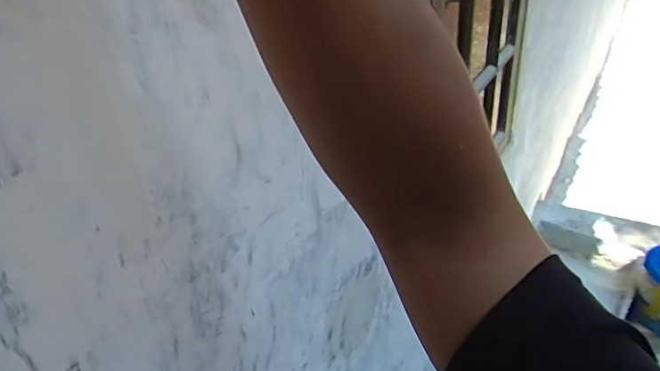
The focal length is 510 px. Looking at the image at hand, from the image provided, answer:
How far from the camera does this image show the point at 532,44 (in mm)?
1664

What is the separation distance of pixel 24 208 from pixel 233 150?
16.7 cm

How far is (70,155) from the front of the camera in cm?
29.0

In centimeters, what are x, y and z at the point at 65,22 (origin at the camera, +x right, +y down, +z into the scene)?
(-14.0, -8.6, 27.1)

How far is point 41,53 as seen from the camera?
0.869 feet

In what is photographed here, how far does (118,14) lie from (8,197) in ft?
0.390

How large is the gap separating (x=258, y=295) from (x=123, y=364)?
6.15 inches

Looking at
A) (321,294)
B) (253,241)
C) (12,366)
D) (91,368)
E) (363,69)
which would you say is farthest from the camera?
(321,294)

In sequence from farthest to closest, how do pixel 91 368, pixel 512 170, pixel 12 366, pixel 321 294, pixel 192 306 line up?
pixel 512 170 > pixel 321 294 > pixel 192 306 > pixel 91 368 > pixel 12 366

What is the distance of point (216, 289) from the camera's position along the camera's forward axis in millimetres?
431

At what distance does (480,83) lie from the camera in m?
1.166

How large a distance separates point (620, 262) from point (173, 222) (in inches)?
55.57

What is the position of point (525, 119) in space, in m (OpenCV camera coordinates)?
(0.638, -0.214, 1.657)

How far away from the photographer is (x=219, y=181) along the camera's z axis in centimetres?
40.0

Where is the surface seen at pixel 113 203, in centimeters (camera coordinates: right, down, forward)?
(-13.7, 1.1, 32.1)

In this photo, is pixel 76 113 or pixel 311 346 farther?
pixel 311 346

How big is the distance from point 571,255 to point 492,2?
821mm

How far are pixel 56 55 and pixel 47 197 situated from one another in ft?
0.254

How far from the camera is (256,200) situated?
0.454 metres

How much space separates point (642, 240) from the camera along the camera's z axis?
5.122 ft

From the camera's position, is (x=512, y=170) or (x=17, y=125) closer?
(x=17, y=125)

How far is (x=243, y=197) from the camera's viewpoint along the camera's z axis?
436 mm
